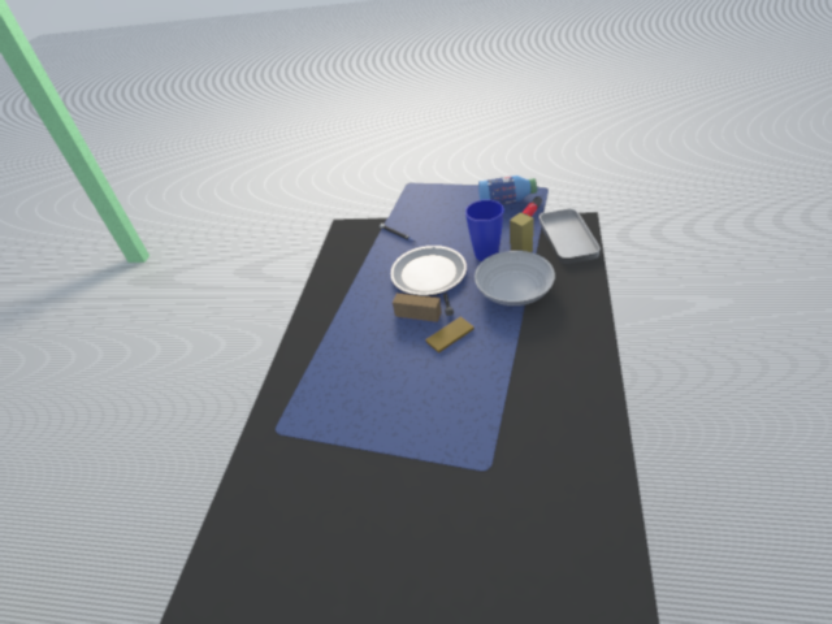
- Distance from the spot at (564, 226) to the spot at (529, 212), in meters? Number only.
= 0.073
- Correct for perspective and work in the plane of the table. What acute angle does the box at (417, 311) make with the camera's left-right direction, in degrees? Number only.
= 18
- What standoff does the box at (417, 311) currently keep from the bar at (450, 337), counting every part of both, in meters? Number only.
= 0.021
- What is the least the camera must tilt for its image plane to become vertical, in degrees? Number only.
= 43
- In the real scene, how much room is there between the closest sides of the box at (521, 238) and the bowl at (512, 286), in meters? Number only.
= 0.018
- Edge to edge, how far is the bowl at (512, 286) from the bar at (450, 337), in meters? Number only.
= 0.052
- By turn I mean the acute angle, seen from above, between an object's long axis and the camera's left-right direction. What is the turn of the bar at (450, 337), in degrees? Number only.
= 37
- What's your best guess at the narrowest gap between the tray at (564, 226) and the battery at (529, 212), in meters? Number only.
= 0.017
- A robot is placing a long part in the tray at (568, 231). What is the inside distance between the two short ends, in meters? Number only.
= 0.142
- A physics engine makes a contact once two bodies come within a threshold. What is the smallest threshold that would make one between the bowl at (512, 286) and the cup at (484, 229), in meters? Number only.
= 0.019
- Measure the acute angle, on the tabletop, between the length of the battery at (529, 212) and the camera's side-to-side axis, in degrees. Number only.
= 58
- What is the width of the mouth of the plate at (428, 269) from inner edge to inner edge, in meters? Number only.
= 0.128
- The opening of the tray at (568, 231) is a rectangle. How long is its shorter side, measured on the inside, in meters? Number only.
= 0.069
